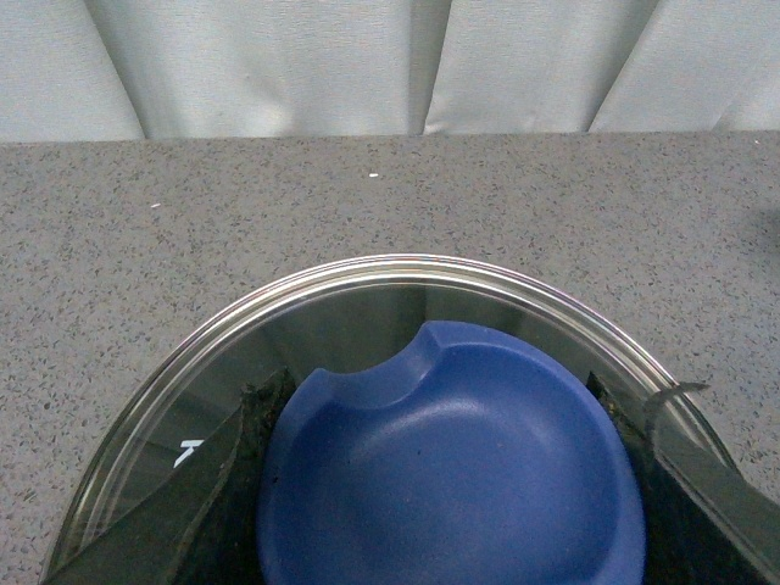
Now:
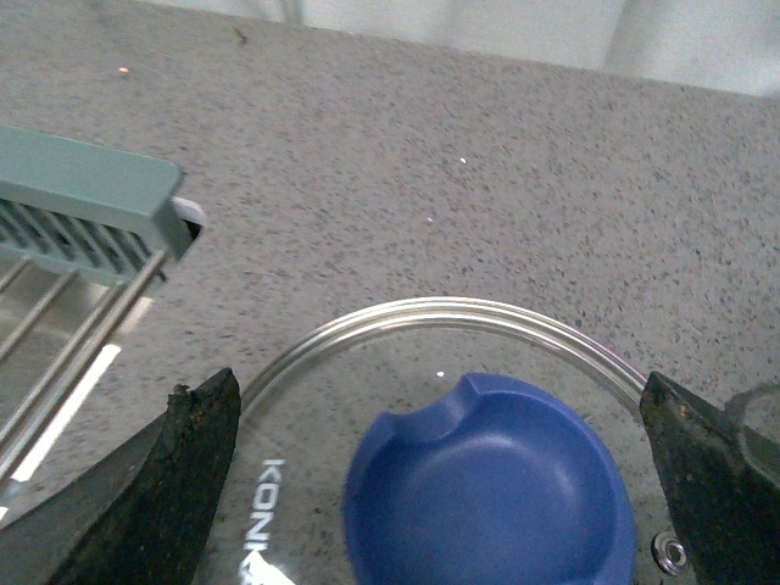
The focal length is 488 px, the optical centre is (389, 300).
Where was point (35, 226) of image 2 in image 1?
out of view
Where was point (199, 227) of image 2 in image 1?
out of view
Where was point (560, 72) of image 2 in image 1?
[93, 149]
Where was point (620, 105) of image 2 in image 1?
[141, 173]
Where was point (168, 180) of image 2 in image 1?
out of view
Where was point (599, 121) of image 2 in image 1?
[116, 195]
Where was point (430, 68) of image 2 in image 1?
out of view
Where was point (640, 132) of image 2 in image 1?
[151, 198]
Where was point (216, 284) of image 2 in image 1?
out of view
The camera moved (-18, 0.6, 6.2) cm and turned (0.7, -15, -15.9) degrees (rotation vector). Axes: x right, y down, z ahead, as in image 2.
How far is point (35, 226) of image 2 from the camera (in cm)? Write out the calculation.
In image 1: out of view, so can't triangulate
Depth ≈ 27.2 cm
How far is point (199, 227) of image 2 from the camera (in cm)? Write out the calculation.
In image 1: out of view, so can't triangulate
Depth ≈ 24.4 cm
